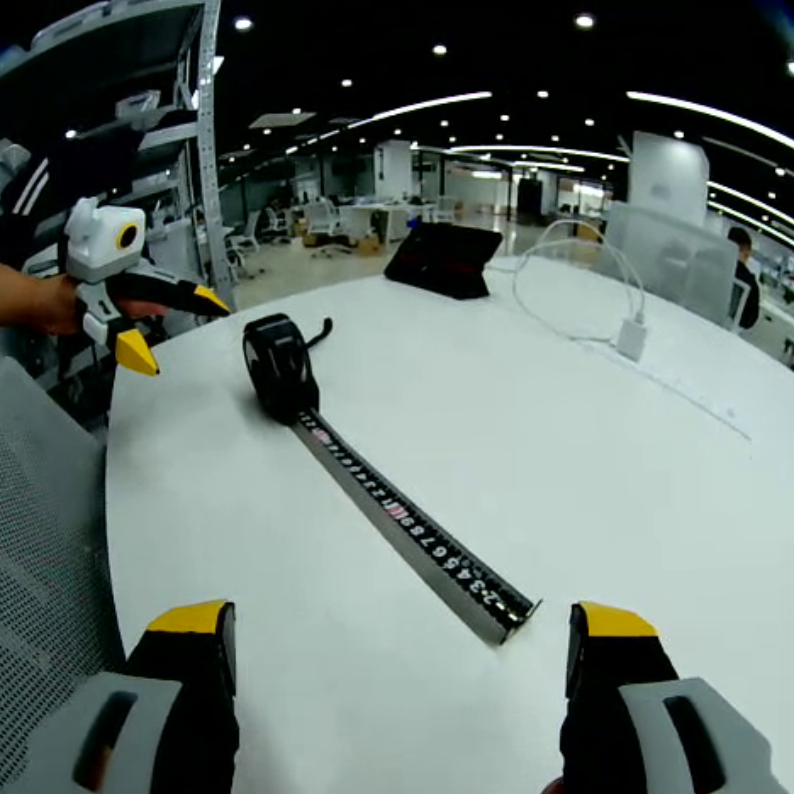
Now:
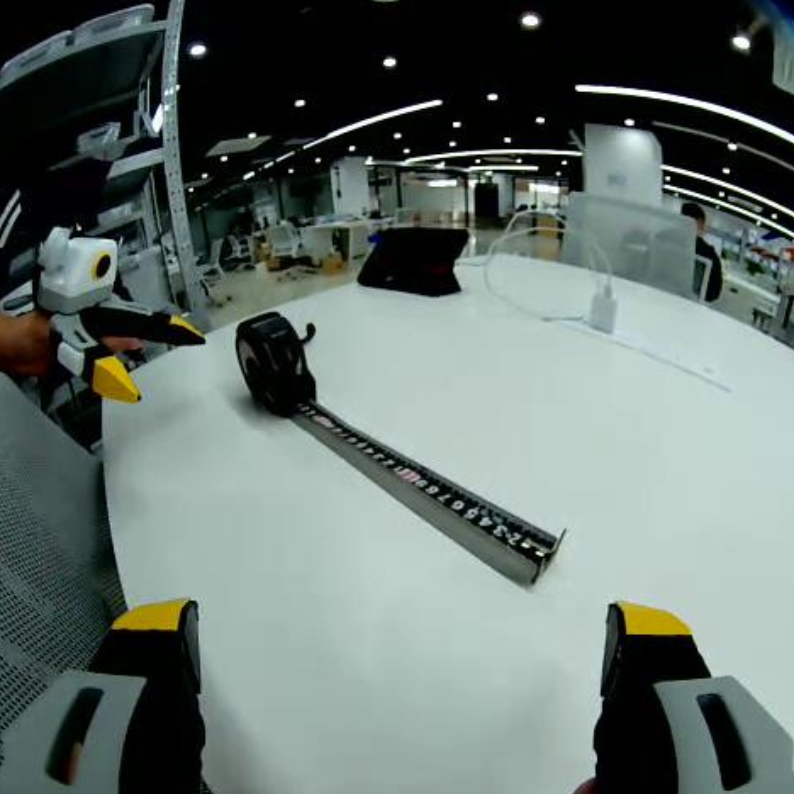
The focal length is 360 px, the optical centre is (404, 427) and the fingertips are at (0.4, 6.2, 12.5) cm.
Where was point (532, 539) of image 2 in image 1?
[508, 601]
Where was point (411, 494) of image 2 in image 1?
[395, 531]
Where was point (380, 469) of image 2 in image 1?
[370, 499]
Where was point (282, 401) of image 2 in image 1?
[283, 408]
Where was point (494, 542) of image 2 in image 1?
[469, 598]
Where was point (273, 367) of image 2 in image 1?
[276, 373]
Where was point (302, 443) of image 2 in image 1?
[299, 455]
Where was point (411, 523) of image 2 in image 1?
[391, 562]
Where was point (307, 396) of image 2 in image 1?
[310, 404]
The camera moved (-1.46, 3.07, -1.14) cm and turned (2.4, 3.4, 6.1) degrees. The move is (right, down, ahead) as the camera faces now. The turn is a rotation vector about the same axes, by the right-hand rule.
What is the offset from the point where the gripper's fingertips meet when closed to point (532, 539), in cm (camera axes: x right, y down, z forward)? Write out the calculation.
In image 1: (508, 601)
Lens distortion: too large to triangulate
Estimated depth ≈ 17.4 cm
Right of the camera ≈ 6.7 cm
Down from the camera ≈ 5.9 cm
Offset = (right, down, depth) - fingertips = (6.7, 5.9, 17.4) - (0.4, 6.2, 12.5) = (6.3, -0.3, 4.9) cm
If I closed now, would that point be between the fingertips? no
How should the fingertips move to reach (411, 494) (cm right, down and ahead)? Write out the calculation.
In image 1: (395, 531)
Lens distortion: small
With the camera's turn undone = (395, 531) rotated by (-2.4, -3.4, -6.1) degrees = (385, 549)
Parallax in y = 549 - 494 = 55 px
Pixels from centre = 549 - 427 = 122 px
Depth = (focal length * move down - pixels from centre * move ahead) / parallax = (360 * 3.07 - 122 * (-1.14)) / 55 = (1105.2 - (-139.08)) / 55 = 1244.28 / 55 = 22.6 cm
Right of the camera = (x - centre x) * depth / focal length = (411 - 404) * 22.6 / 360 = 0.4 cm
Down from the camera = (y - centre y) * depth / focal length = (494 - 427) * 22.6 / 360 = 4.2 cm
Offset = (right, down, depth) - fingertips = (0.4, 4.2, 22.6) - (0.4, 6.2, 12.5) = (0.0, -2.0, 10.1) cm
If I closed now, would that point be between the fingertips? no
